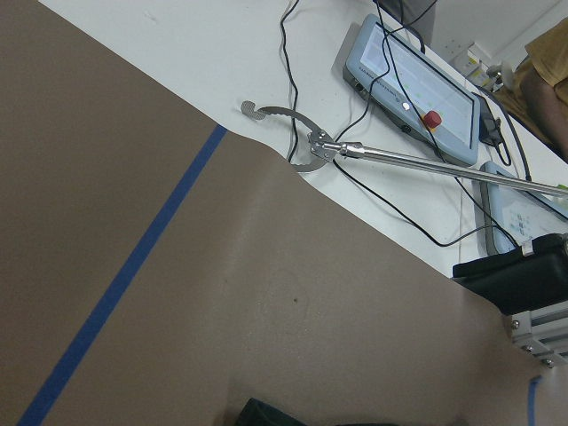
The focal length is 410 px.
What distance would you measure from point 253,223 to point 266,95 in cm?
29.8

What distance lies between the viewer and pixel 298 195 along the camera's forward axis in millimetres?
378

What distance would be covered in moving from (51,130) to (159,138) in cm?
7.6

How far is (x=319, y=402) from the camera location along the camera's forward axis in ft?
0.979

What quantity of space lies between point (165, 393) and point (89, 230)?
115 millimetres

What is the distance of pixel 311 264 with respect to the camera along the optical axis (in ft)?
1.152

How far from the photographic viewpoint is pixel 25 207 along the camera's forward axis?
258 mm

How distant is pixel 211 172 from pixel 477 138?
0.629 m

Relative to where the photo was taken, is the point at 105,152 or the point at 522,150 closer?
the point at 105,152

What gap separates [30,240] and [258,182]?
0.178 metres

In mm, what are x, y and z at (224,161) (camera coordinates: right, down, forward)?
(-51, -46, 353)

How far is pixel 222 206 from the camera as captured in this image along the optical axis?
33.1 centimetres

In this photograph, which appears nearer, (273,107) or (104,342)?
(104,342)

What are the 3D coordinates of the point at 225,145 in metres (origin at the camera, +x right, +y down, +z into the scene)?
(-0.051, -0.061, 0.361)

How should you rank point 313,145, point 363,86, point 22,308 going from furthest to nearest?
1. point 363,86
2. point 313,145
3. point 22,308

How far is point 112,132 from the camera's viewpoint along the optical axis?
0.311 meters

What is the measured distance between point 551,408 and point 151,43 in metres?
0.612

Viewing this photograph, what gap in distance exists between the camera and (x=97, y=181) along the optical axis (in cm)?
28.9

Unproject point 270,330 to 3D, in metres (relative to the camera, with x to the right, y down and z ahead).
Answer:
(-0.010, 0.085, 0.304)

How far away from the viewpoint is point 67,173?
0.281 meters

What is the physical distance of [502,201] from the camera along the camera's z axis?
2.441 ft

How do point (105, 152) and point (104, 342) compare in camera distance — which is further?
point (105, 152)

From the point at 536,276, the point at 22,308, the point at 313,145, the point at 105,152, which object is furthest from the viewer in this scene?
the point at 313,145
